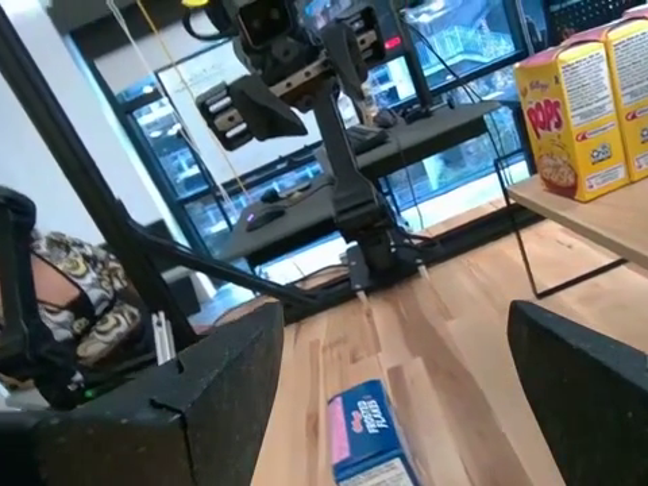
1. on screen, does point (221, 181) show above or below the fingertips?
above
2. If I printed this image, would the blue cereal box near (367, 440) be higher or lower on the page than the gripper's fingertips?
lower
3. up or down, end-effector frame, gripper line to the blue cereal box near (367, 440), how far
down 5.6 in
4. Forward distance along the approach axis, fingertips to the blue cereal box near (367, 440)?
4.1 in
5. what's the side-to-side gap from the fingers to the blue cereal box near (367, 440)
left 0.2 in
